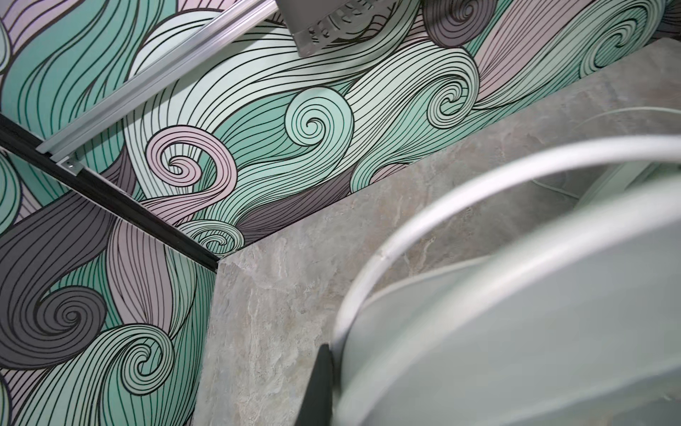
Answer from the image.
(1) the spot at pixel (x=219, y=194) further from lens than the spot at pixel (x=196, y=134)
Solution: yes
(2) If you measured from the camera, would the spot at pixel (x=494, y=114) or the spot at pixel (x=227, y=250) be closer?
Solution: Looks like the spot at pixel (x=494, y=114).
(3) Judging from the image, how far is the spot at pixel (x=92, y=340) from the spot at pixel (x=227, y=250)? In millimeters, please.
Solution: Roughly 334 mm in a straight line.
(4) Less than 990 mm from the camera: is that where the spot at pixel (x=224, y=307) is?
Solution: yes
